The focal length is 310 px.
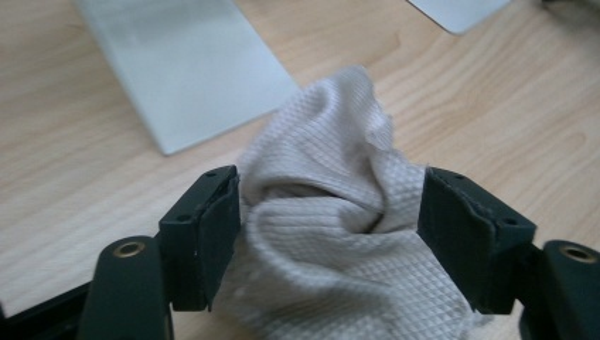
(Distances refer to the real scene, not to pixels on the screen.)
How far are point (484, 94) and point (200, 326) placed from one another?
0.711 ft

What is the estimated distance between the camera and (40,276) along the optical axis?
0.122 m

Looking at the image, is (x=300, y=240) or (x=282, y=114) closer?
(x=300, y=240)

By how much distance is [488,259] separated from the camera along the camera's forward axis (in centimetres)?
6.7

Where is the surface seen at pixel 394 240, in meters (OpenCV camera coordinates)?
(0.038, 0.028, 0.125)

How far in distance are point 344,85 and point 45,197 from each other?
154 mm

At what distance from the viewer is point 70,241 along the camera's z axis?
0.425 ft

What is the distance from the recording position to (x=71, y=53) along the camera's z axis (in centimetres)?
17.4

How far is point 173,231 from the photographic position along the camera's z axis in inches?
2.65

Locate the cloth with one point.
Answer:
[333, 213]

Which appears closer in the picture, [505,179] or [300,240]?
[300,240]

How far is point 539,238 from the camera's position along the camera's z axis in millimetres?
163

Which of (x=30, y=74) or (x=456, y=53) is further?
(x=456, y=53)

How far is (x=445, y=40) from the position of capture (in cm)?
22.7

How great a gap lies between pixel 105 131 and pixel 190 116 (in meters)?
0.042

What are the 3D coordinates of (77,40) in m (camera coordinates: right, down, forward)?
(-0.131, -0.076, 0.178)

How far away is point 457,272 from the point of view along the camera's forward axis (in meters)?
0.078

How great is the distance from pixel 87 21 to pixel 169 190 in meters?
0.127
